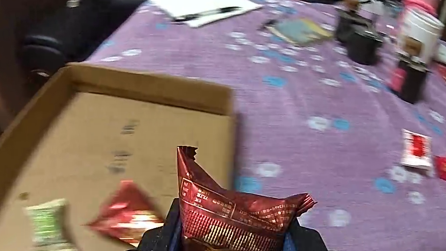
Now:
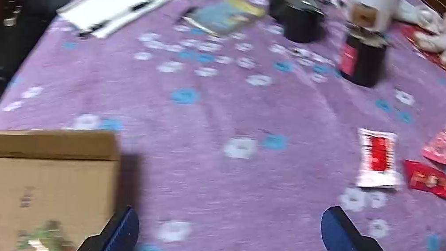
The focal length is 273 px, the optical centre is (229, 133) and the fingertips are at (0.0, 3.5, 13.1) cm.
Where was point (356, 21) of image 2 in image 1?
[406, 50]
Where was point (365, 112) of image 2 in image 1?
[407, 119]
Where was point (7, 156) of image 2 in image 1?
[107, 93]
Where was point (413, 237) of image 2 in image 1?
[440, 211]
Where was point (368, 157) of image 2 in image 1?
[410, 147]
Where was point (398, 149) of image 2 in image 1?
[431, 147]
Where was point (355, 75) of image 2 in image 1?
[402, 92]
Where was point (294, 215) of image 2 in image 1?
[357, 174]
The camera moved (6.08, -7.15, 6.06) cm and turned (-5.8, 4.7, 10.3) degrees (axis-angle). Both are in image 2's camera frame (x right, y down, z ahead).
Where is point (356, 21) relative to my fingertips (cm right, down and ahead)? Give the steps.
Same point in image 1: (406, 50)
Lens distortion: too large to triangulate
Depth by eye ≈ 27.0 cm
Right of the camera ≈ 14.5 cm
Down from the camera ≈ -12.8 cm
From the fingertips = (right, down, depth) - fingertips = (14.5, -12.8, 27.0) - (0.0, 3.5, 13.1) = (14.5, -16.3, 13.9) cm
Between the fingers? no
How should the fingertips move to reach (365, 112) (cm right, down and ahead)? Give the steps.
Same point in image 1: (407, 119)
Lens distortion: too large to triangulate
Depth by eye ≈ 27.6 cm
Right of the camera ≈ 15.1 cm
Down from the camera ≈ -2.4 cm
From the fingertips = (right, down, depth) - fingertips = (15.1, -2.4, 27.6) - (0.0, 3.5, 13.1) = (15.1, -5.9, 14.5) cm
Between the fingers? no
